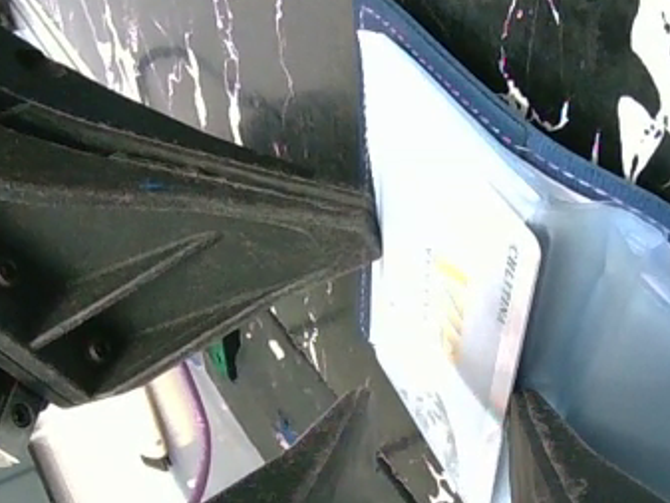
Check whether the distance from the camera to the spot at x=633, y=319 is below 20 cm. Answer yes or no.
Yes.

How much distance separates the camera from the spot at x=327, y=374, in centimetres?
27.8 cm.

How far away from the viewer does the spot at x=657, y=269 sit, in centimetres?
10.4 cm.

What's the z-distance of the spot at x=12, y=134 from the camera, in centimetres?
16.3 cm.

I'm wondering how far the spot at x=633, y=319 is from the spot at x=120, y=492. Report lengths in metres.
2.484 m.

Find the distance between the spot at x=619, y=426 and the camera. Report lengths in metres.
0.121 m.

